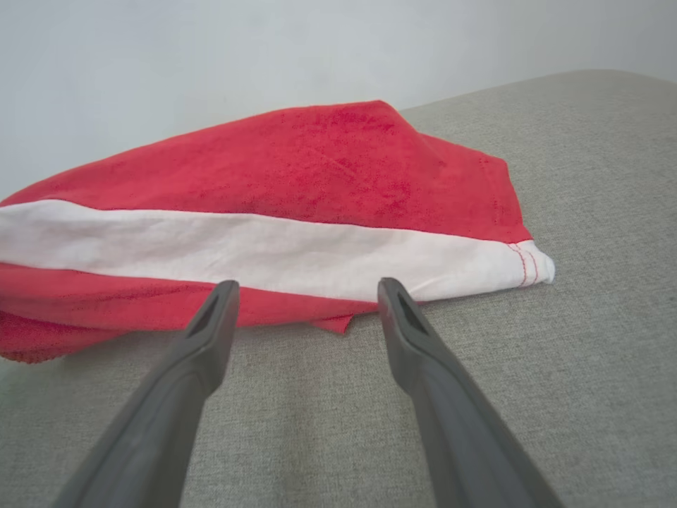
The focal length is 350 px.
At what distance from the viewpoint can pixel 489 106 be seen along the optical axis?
36.3 centimetres

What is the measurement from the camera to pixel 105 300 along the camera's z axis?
17.1cm

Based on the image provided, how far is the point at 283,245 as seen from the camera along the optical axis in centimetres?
17.7

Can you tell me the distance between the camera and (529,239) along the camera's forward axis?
0.195m

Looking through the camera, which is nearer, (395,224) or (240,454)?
(240,454)

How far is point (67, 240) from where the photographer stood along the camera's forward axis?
16.9 centimetres

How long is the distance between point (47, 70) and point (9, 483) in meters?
0.632

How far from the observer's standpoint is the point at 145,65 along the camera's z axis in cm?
53.6

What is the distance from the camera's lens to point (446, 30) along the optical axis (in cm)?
53.5

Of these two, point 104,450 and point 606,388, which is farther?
point 606,388

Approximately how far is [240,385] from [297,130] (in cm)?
14.0

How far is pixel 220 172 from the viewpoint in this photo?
0.585ft

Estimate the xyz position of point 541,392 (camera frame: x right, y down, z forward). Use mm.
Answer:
(85, 58, 141)

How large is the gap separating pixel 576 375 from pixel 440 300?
0.067 metres

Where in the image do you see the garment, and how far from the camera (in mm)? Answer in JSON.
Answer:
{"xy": [264, 211], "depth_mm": 176}

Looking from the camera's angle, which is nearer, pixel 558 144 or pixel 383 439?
pixel 383 439

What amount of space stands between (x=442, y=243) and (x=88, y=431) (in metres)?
0.210

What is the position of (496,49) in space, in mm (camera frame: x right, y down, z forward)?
(240, -313, 551)
